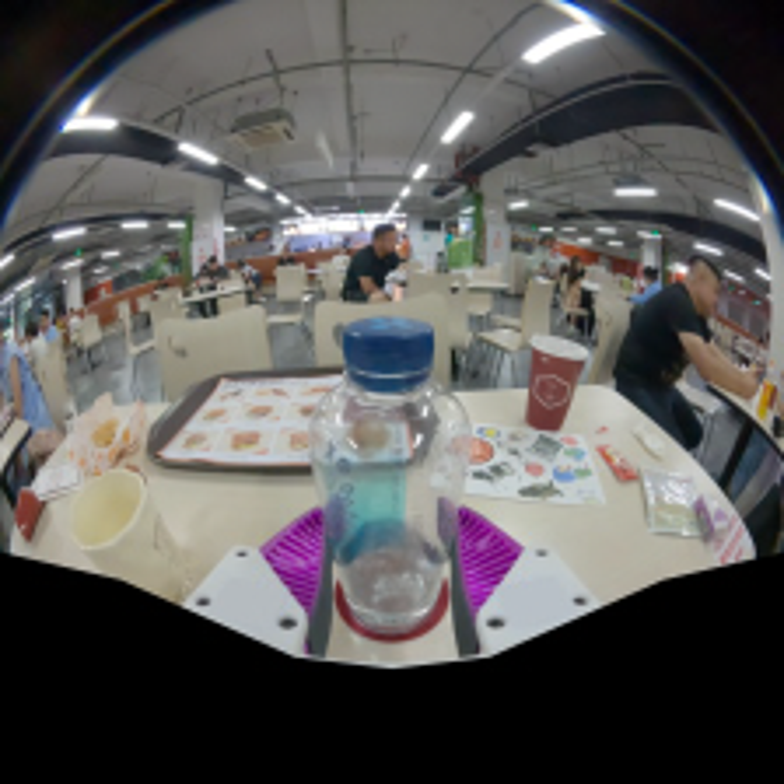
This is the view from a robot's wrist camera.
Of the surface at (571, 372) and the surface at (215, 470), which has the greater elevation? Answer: The surface at (571, 372)
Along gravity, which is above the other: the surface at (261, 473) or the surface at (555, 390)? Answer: The surface at (555, 390)
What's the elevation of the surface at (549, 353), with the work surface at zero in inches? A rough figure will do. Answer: Around 5 inches
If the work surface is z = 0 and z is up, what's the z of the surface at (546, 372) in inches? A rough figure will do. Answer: Around 4 inches
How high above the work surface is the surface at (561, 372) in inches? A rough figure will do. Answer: Around 4 inches
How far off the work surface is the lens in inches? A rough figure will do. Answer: Around 9 inches
